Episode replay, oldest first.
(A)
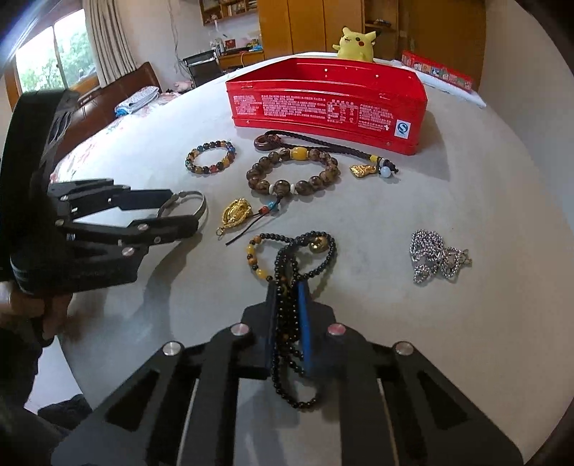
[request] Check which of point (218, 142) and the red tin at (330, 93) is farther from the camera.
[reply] Point (218, 142)
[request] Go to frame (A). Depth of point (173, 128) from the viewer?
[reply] 12.3 in
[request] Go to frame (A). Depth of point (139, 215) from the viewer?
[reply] 7.1 in
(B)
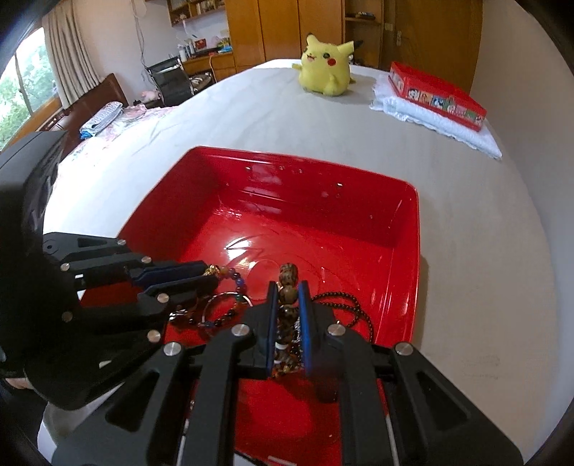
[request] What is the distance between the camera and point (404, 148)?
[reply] 12.3 in
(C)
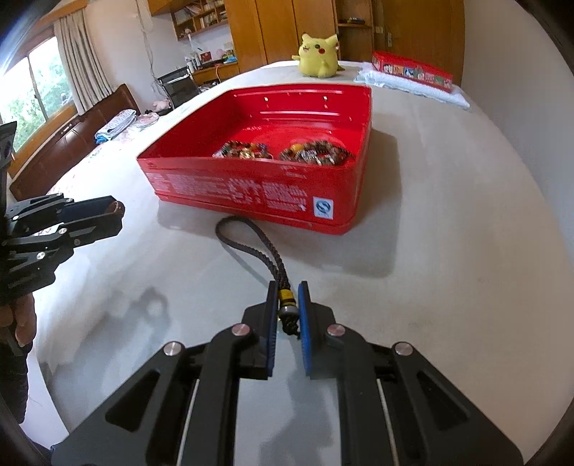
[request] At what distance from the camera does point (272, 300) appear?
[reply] 3.9 in
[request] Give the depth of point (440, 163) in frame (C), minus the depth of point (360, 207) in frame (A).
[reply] 2.7 in
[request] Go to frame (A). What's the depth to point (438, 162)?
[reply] 7.6 in
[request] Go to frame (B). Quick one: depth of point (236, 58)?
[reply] 64.6 in
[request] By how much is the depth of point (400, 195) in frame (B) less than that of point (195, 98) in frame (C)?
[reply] 16.2 in
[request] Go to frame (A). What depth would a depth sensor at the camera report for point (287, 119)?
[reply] 9.4 in
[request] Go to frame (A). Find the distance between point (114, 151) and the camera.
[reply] 12.5 in
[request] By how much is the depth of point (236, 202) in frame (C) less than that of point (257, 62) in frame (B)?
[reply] 56.8 in
